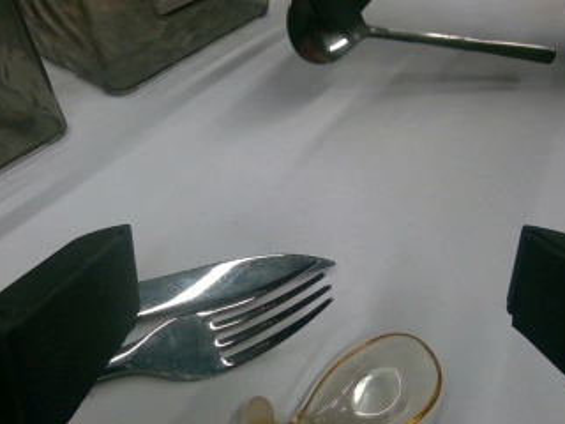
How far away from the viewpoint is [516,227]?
17.8cm

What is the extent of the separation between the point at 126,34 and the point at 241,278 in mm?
140

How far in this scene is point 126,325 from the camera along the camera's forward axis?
0.270 feet

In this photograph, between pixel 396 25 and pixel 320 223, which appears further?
pixel 396 25

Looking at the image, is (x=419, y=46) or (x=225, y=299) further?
(x=419, y=46)

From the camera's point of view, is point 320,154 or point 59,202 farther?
point 320,154

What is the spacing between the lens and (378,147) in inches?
8.09

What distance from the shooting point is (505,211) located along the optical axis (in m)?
0.183

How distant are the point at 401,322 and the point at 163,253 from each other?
3.77 inches

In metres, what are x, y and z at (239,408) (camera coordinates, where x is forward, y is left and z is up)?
(0.119, 0.013, -0.061)

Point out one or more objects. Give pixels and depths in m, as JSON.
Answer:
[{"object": "fork", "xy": [249, 322], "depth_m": 0.136}, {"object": "knife blade", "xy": [223, 281], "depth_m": 0.146}, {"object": "amber plastic spoon", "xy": [373, 389], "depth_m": 0.126}]

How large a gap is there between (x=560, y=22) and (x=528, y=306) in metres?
0.375

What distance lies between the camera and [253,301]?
5.54 inches

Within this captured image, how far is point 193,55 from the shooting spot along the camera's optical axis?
9.71 inches

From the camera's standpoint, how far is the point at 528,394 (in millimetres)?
128

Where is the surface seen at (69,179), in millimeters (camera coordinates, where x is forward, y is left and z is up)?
(173, 96, 15)

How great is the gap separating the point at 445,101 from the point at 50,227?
0.227 m

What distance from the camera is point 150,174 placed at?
17.9 centimetres
